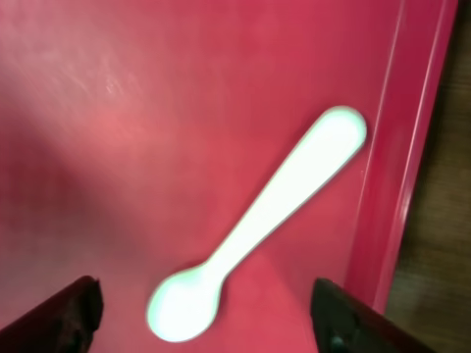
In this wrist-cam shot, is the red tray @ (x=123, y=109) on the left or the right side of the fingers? left
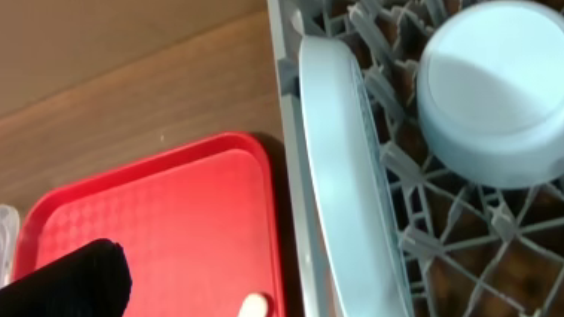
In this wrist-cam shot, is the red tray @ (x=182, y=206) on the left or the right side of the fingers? left
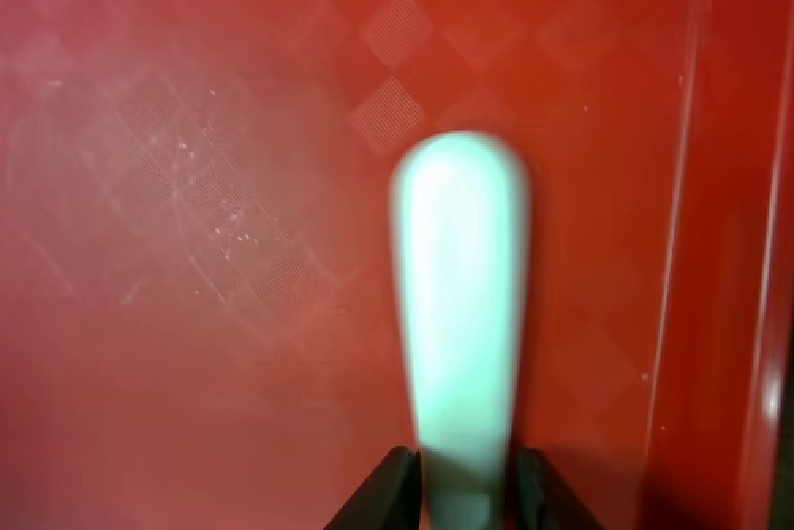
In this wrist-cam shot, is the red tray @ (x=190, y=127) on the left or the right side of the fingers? left
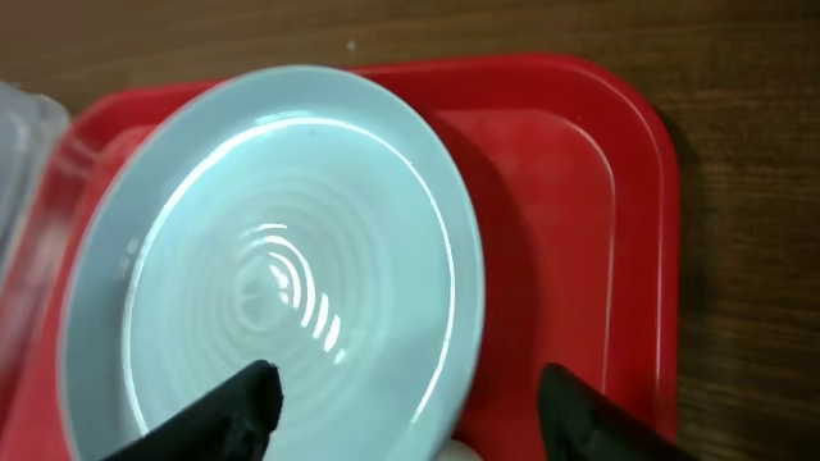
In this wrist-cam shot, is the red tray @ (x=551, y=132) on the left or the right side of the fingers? right
